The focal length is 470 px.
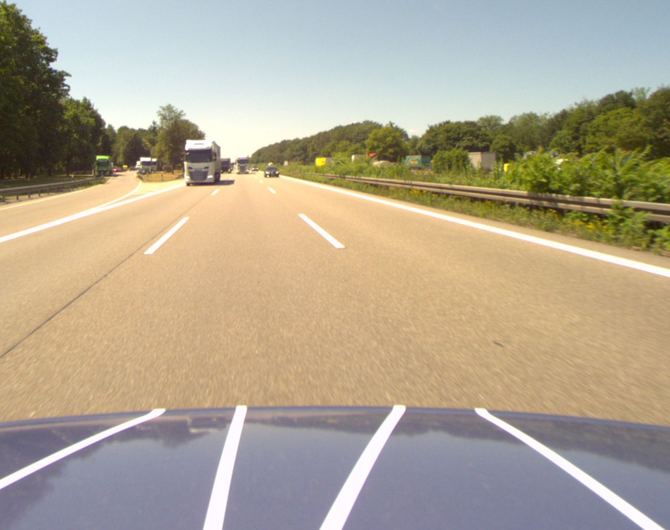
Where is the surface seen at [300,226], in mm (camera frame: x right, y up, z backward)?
(-979, 1018, -12223)

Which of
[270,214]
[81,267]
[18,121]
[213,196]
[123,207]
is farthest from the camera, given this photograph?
[18,121]

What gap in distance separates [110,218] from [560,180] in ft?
42.6

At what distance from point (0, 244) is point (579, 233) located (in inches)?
488

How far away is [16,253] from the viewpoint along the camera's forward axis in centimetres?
873

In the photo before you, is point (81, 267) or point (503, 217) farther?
point (503, 217)

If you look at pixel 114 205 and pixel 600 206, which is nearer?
pixel 600 206

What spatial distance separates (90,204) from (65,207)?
3.93 ft

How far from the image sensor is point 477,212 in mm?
14242

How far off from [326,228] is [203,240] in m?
3.29

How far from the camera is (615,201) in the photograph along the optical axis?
10419 millimetres

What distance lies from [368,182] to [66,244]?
18.9m

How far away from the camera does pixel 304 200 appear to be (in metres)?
20.2

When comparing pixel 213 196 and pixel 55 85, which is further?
pixel 55 85

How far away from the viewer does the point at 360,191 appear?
2586 centimetres

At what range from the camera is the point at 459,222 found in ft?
42.9

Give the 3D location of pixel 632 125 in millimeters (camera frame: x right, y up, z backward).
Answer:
(38724, 19307, -69390)

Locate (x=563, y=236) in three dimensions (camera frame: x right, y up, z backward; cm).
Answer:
(446, 70, -1067)

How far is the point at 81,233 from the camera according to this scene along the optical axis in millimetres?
11232

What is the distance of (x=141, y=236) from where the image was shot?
10907 millimetres

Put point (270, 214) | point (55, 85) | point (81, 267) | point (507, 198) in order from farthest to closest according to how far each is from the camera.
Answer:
point (55, 85)
point (270, 214)
point (507, 198)
point (81, 267)

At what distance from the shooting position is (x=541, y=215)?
12979mm

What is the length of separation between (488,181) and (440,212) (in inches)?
85.5
